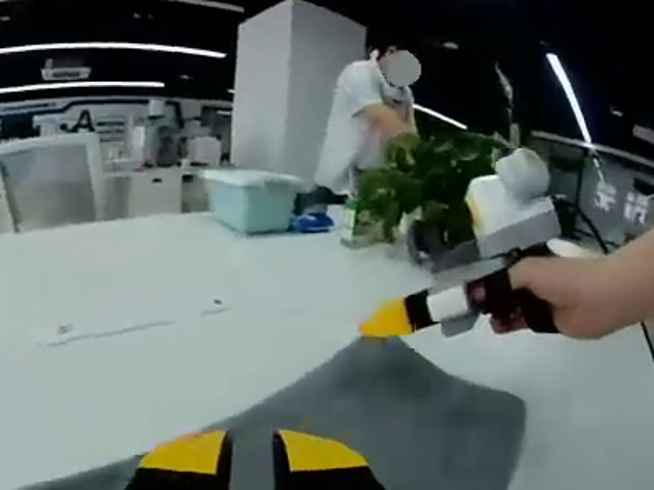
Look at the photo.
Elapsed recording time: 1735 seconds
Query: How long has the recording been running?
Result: The recording has been running for 1735 seconds.
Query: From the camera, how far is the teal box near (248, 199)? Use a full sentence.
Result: The distance between the lens and the teal box near (248, 199) is 30.6in.
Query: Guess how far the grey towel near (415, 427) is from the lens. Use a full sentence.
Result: As far as I can tell, the grey towel near (415, 427) is 9.9in from the camera.
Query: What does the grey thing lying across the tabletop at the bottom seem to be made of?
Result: Fabric
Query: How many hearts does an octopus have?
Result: An octopus has three hearts.
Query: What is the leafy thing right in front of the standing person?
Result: A green plant
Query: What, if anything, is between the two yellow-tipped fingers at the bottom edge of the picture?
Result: Grey cloth
